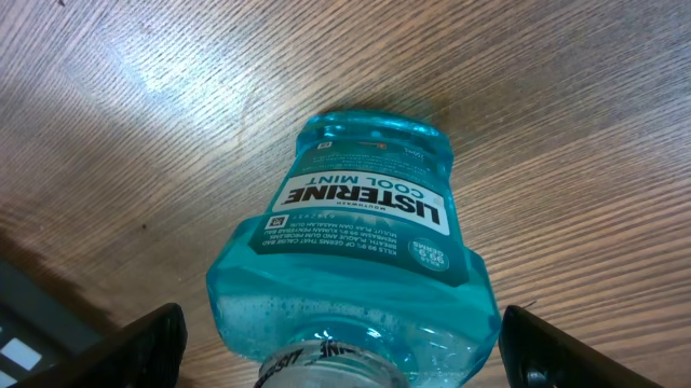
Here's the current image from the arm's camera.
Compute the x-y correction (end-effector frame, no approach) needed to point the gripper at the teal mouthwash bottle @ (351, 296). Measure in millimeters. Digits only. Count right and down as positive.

+2, -19

